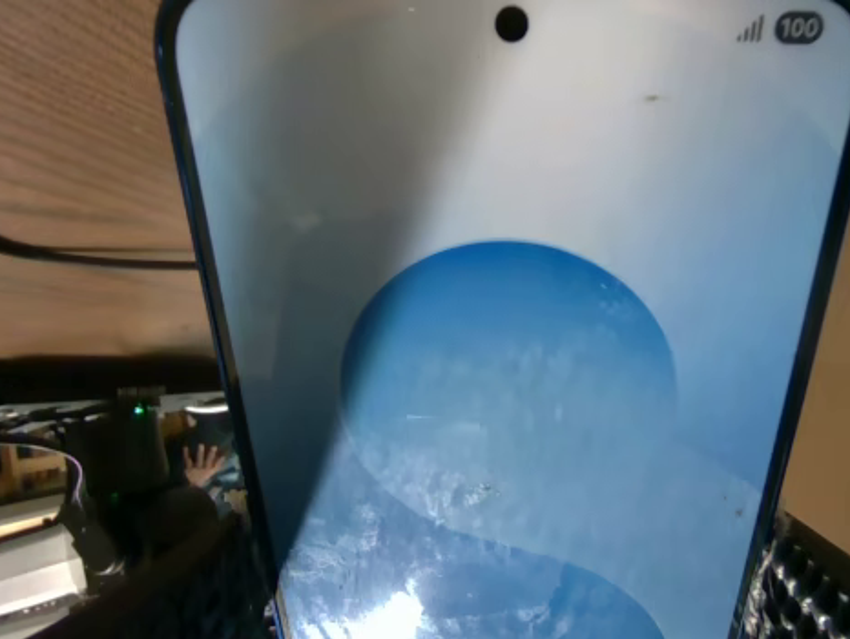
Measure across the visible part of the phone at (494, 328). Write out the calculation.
Actual size ≈ 7.4 cm
Opposite edges: (212, 328), (818, 328)
Apparent size = 818 - 212 = 606 px
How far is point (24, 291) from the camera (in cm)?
28.5
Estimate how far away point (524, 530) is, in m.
0.083
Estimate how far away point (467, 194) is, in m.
0.065
